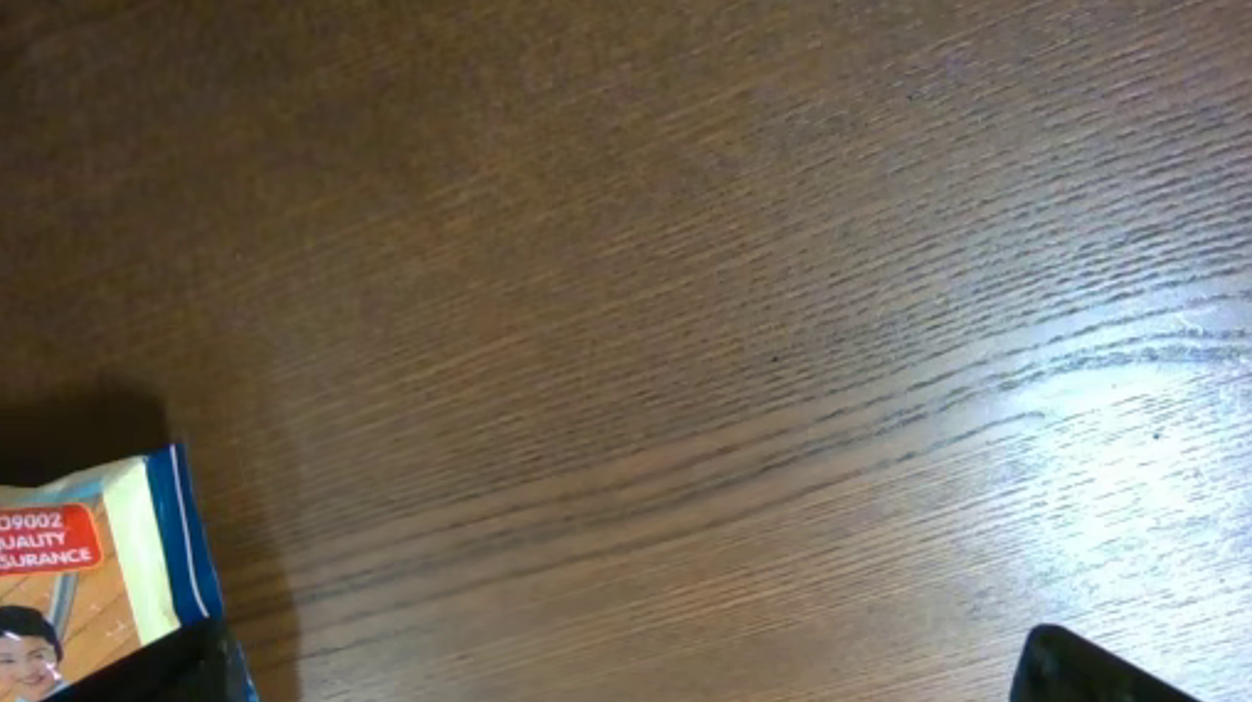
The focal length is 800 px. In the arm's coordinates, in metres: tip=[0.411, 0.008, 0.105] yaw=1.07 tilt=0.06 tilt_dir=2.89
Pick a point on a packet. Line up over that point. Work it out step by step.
Packet: at (16, 585)
Where the gripper would land: (632, 347)
Error right in the picture ≈ -0.151 m
Error up in the picture ≈ -0.054 m
Picture right, in the arm's axes = (cos(yaw), sin(yaw)) = (cos(1.07), sin(1.07)) = (0.480, 0.877)
Picture up, in the arm's axes = (-sin(yaw), cos(yaw)) = (-0.877, 0.480)
Move = error right × picture right + error up × picture up = -0.151 × (0.480, 0.877) + (-0.054) × (-0.877, 0.480) = (-0.025, -0.158) m
Goal = tip + move = (0.411, 0.008) + (-0.025, -0.158) = (0.386, -0.150) m
Length of the move = √((-0.025)² + (-0.158)²) = 0.160 m
Lined up before moving (within 0.02 m)? 0.160 ≥ 0.02, so no
